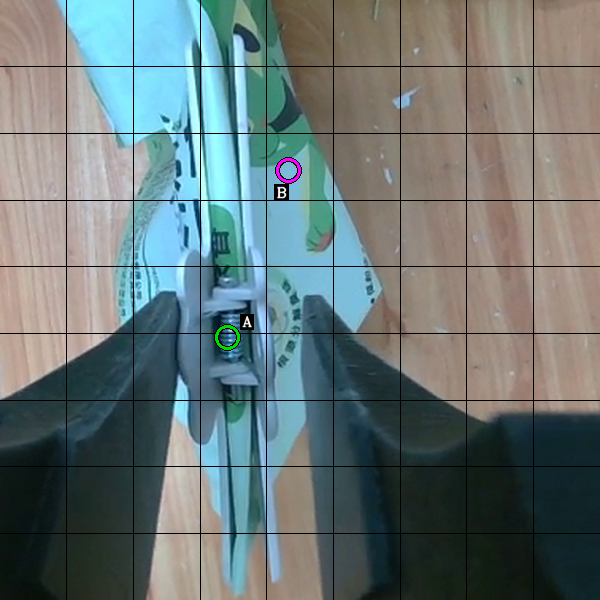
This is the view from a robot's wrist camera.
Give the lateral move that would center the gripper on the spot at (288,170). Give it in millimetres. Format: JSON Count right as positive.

{"right_mm": 13}

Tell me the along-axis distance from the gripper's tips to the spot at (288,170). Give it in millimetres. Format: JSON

{"estimate_mm": 55}

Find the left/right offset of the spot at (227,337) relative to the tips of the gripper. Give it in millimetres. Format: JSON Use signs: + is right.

{"right_mm": -3}

